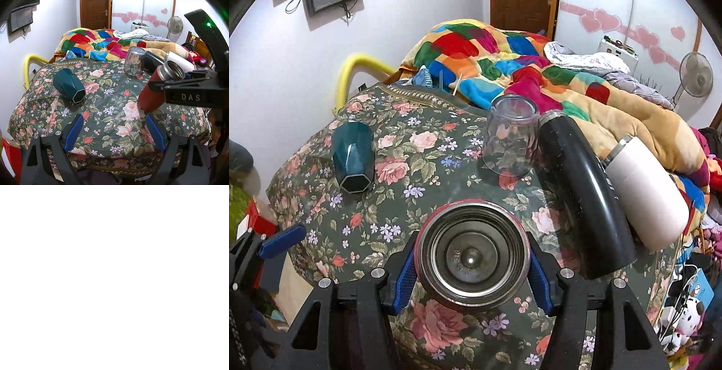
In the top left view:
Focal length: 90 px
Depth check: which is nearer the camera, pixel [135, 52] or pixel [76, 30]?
Pixel [135, 52].

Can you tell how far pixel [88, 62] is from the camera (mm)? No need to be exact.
About 355 mm.

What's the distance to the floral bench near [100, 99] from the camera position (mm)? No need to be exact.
About 236 mm.

